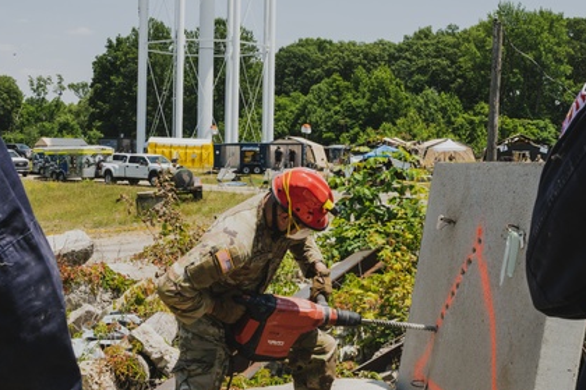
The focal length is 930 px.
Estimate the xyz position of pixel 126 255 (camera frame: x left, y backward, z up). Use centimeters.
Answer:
(260, -1460, -94)

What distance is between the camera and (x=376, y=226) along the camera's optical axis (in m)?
9.59

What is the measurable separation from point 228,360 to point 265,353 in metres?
0.24

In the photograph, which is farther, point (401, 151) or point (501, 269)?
point (401, 151)

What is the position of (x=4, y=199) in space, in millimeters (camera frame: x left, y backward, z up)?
(494, -1604, -8)

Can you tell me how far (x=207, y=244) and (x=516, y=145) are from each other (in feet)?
91.9

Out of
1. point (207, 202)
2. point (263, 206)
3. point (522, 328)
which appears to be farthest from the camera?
point (207, 202)

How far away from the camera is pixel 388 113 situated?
65.4m

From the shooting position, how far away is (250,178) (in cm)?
3669

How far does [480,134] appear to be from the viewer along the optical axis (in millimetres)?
58886

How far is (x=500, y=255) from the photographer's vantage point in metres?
4.89

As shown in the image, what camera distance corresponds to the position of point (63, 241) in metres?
10.8

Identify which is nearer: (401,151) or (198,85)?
(401,151)

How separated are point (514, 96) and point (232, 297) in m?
65.4

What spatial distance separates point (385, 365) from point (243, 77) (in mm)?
41992

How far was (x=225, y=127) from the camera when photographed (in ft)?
133

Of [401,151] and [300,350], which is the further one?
[401,151]

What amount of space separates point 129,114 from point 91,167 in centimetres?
2921

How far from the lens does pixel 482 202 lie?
5222 millimetres

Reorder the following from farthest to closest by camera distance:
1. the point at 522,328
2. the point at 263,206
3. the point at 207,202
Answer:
the point at 207,202
the point at 263,206
the point at 522,328

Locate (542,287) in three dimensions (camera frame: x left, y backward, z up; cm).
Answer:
(-47, -174, -17)

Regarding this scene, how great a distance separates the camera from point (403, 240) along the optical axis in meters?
8.99

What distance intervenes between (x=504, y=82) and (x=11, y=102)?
134 feet
